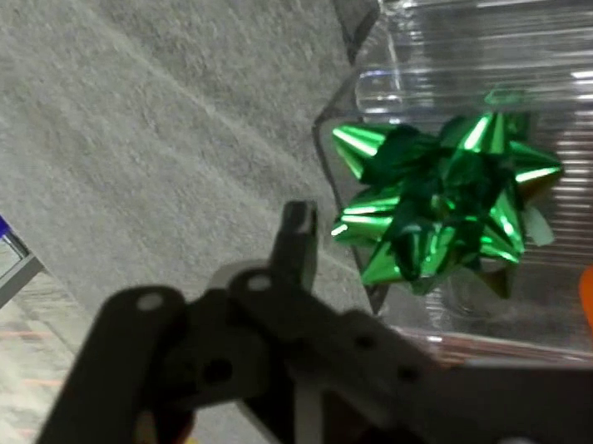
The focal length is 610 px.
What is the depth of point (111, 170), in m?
0.335
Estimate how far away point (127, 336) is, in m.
0.098
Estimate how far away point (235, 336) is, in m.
0.111
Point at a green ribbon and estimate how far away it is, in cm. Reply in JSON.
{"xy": [450, 199], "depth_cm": 16.1}
